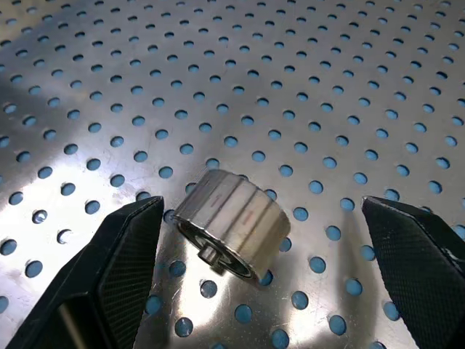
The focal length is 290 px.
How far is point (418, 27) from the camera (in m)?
0.186
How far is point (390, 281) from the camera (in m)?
0.082
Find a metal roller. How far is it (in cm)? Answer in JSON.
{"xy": [237, 227], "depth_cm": 8.7}
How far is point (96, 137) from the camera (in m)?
0.137
